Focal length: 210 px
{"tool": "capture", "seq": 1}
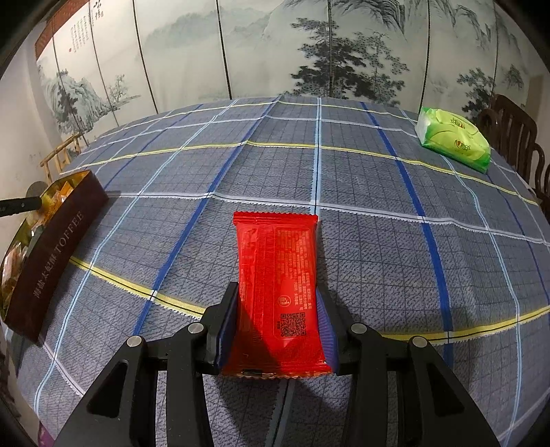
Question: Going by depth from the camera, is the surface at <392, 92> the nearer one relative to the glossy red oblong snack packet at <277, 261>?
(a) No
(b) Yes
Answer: (a) No

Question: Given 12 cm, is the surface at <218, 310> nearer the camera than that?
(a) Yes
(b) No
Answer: (a) Yes

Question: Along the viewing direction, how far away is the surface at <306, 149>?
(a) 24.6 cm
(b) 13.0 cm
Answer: (a) 24.6 cm

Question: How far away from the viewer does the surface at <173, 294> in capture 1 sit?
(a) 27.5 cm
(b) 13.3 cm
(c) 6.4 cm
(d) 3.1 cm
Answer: (b) 13.3 cm

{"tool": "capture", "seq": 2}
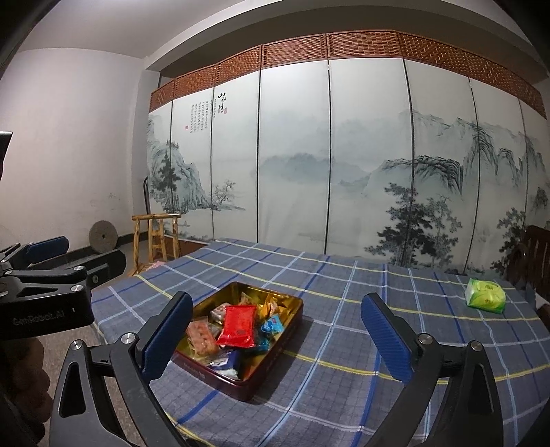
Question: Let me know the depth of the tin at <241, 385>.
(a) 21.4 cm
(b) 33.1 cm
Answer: (a) 21.4 cm

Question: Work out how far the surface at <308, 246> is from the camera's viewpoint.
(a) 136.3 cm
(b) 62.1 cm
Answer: (a) 136.3 cm

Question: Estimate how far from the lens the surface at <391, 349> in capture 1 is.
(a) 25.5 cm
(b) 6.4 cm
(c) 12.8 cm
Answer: (b) 6.4 cm

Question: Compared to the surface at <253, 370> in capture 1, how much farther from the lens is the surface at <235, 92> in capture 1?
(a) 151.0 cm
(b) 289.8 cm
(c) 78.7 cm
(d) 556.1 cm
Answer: (c) 78.7 cm

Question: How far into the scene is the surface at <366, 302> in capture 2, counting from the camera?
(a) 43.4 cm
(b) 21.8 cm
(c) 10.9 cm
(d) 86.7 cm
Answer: (c) 10.9 cm

